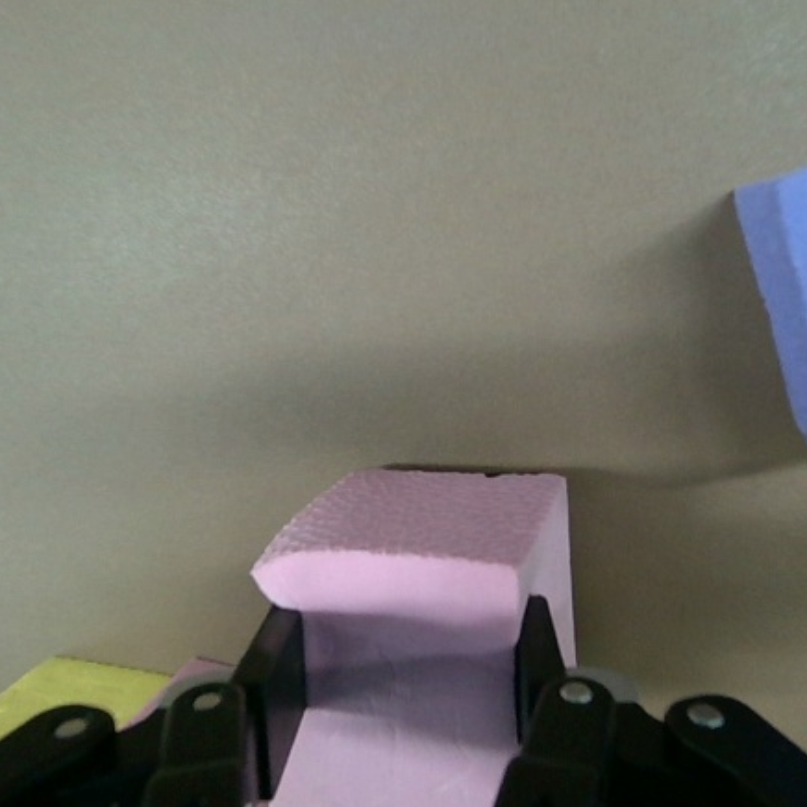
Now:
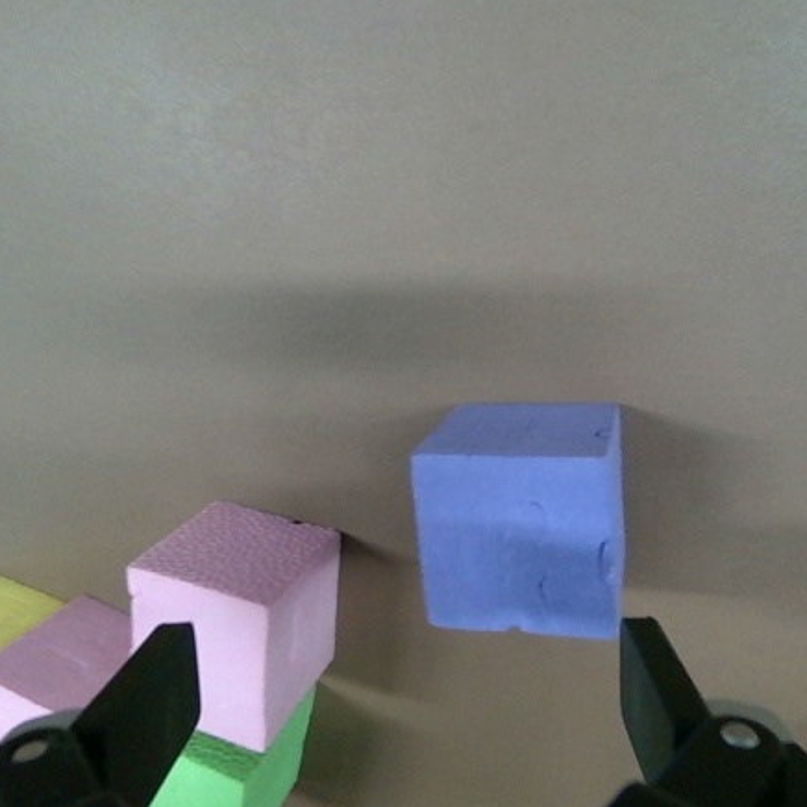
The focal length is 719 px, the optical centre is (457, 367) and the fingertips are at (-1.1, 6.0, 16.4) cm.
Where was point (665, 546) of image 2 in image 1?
out of view
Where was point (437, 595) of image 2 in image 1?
out of view
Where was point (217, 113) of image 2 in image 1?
out of view
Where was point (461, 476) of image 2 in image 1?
out of view
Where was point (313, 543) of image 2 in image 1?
[536, 490]
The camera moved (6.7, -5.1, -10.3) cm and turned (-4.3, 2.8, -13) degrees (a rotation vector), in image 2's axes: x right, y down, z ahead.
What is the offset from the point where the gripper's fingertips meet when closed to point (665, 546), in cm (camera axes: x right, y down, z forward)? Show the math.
Match in image 1: out of view, so can't triangulate
Depth by eye ≈ 26.3 cm
Right of the camera = (x - centre x) · depth / focal length = (665 - 457) · 26.3 / 719 = 7.6 cm
Down from the camera = (y - centre y) · depth / focal length = (546 - 367) · 26.3 / 719 = 6.5 cm
Offset = (right, down, depth) - fingertips = (7.6, 6.5, 26.3) - (-1.1, 6.0, 16.4) = (8.7, 0.5, 9.9) cm
Would the fingertips close on that exact spot? no
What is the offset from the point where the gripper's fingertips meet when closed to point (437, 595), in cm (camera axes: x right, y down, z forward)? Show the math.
Match in image 1: out of view, so can't triangulate
Depth by eye ≈ 22.6 cm
Right of the camera = (x - centre x) · depth / focal length = (437 - 457) · 22.6 / 719 = -0.6 cm
Down from the camera = (y - centre y) · depth / focal length = (595 - 367) · 22.6 / 719 = 7.2 cm
Offset = (right, down, depth) - fingertips = (-0.6, 7.2, 22.6) - (-1.1, 6.0, 16.4) = (0.5, 1.2, 6.2) cm
Would the fingertips close on that exact spot? no
